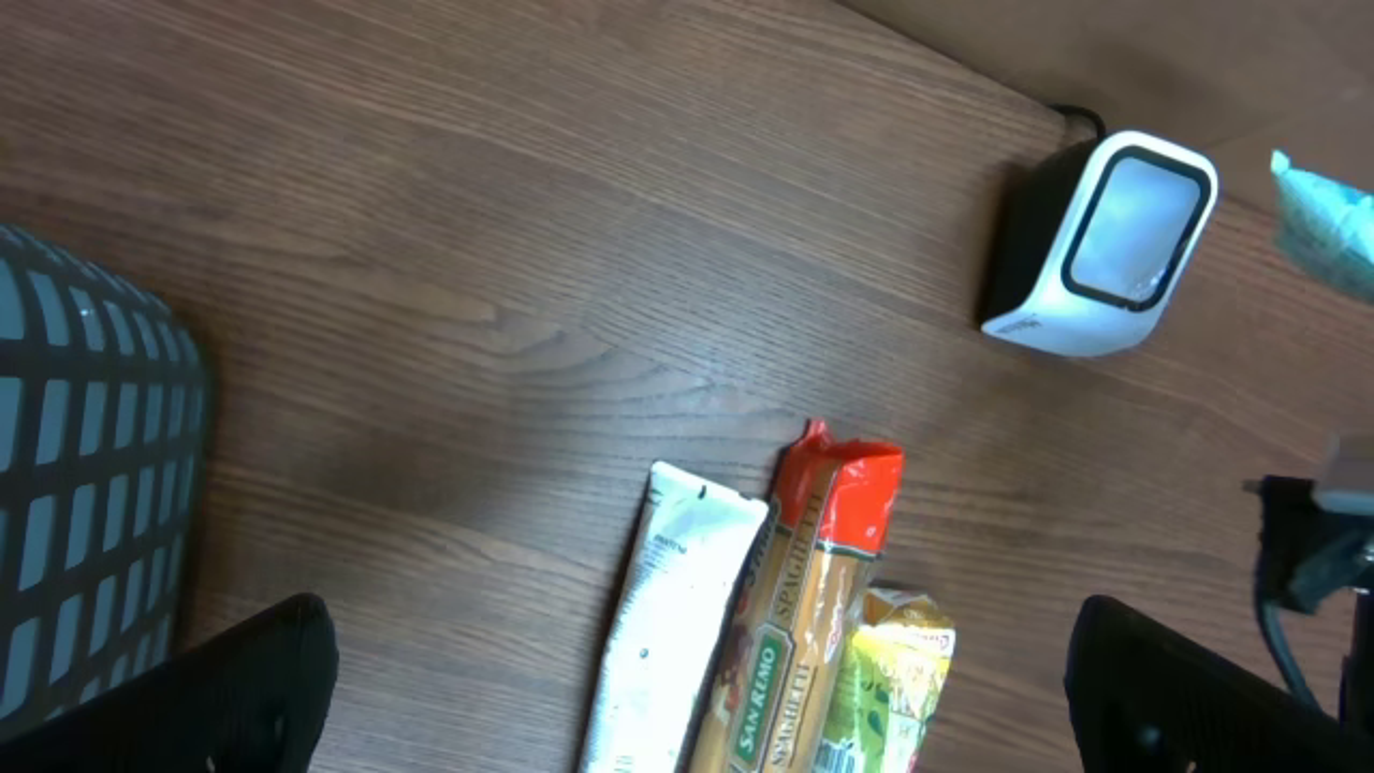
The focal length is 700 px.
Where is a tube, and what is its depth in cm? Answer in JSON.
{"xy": [698, 518], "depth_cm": 37.9}
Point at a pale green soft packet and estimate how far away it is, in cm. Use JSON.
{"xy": [1323, 237], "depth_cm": 28.2}
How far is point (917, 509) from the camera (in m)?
0.450
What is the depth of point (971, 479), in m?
0.459
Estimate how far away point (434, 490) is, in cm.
38.3
